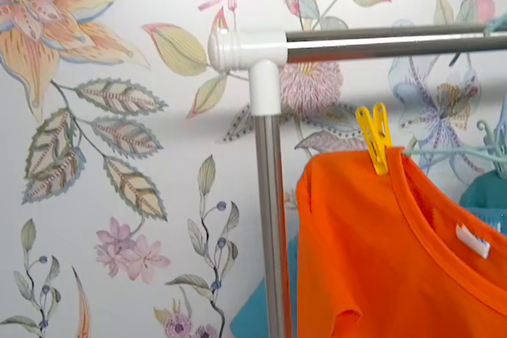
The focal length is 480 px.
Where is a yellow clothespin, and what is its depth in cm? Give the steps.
Location: (380, 139)
Edge pixels: (371, 116), (385, 173)
Size in the image = sqrt((385 - 371)^2 + (173 - 116)^2) = 59 px
Physical size ≈ 4.8 cm
Distance from the camera = focal length * physical size / size in the image = 480 * 4.8 / 59 = 39.1 cm
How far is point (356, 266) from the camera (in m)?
0.38
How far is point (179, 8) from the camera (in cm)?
56.2
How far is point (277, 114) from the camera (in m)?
0.35
